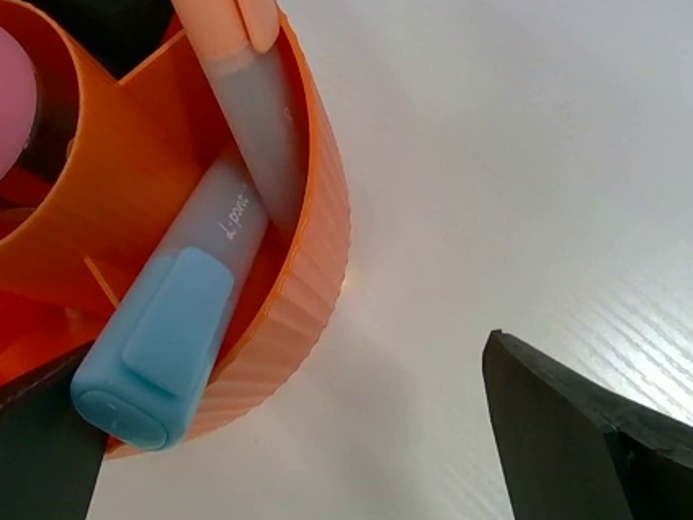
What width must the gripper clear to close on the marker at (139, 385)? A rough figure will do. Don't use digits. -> two centimetres
